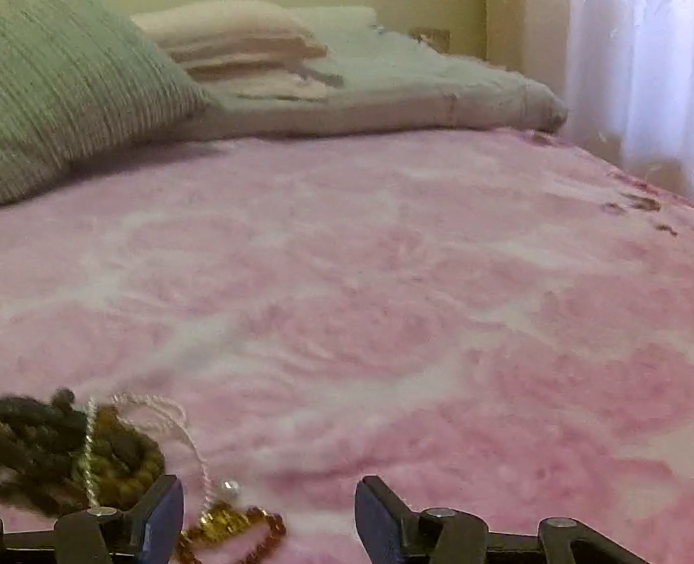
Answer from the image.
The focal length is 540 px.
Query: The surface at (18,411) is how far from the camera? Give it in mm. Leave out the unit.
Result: 198
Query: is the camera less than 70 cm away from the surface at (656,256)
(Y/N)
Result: Y
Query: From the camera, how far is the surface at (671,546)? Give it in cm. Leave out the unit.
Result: 17.6
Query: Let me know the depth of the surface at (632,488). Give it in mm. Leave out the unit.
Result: 211
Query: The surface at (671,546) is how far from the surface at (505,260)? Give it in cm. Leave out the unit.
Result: 30.9
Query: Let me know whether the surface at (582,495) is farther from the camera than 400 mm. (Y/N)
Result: N
